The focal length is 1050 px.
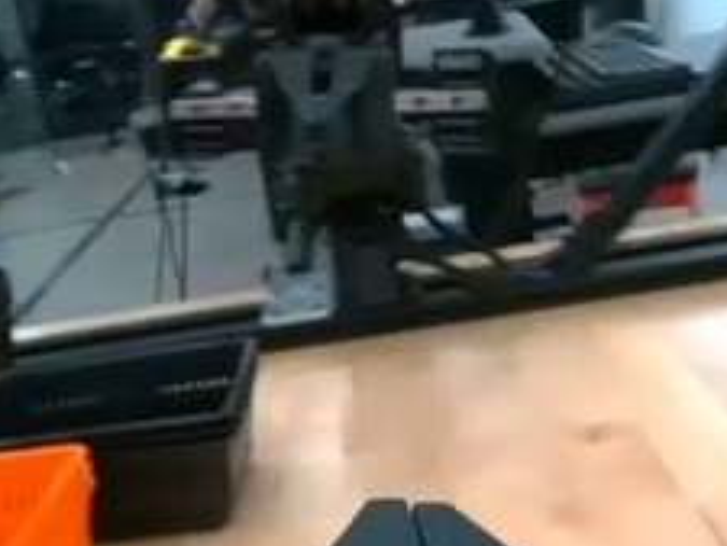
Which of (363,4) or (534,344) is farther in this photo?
(534,344)

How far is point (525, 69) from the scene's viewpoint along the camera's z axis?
110.2 centimetres

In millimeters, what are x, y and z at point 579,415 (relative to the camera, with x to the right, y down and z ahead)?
(118, 79, 577)

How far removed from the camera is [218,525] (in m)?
0.512

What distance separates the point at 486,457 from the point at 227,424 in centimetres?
14.2

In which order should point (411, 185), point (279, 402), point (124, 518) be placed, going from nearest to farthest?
point (124, 518), point (279, 402), point (411, 185)

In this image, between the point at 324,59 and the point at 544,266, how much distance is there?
0.892 ft

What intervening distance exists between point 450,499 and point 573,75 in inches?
27.67

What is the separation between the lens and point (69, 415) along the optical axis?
0.593 metres

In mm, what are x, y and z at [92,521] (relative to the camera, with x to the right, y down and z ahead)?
(-136, 125, 508)

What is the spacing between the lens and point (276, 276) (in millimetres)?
847

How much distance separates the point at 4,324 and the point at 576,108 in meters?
0.615

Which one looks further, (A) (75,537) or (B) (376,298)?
(B) (376,298)

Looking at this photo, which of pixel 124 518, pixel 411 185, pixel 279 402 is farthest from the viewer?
pixel 411 185

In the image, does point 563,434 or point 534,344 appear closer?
point 563,434

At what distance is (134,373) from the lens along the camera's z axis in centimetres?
59.0

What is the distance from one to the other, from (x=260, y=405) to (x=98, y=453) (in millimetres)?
189

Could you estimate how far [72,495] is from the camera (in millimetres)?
437

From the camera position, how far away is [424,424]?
60.0cm

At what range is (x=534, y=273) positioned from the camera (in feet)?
2.520

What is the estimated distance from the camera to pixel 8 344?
69.6 cm

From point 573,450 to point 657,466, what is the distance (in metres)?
0.046

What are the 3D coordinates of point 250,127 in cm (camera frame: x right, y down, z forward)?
(-6.3, -7.9, 58.8)
